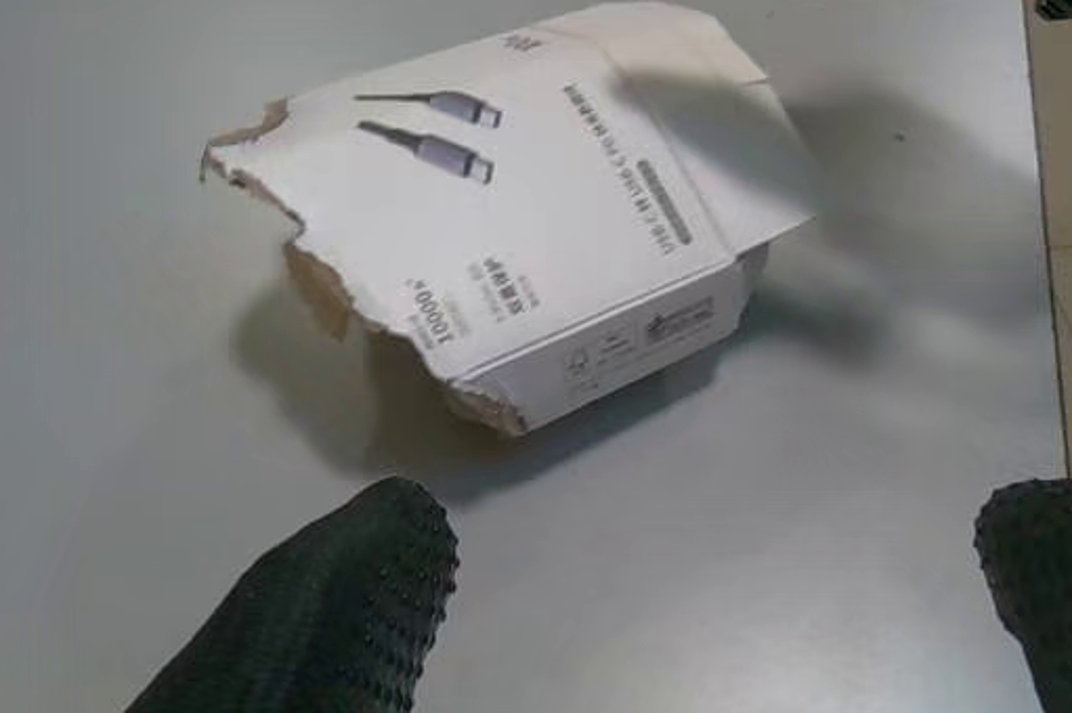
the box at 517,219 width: 11.4 centimetres
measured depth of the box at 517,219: 17.5 centimetres
